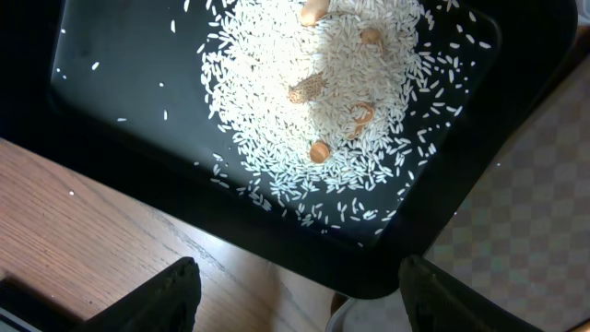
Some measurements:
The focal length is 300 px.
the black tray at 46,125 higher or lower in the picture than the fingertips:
higher
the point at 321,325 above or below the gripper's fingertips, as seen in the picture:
below
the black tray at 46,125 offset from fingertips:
left 16.1 cm, up 1.2 cm and forward 11.1 cm
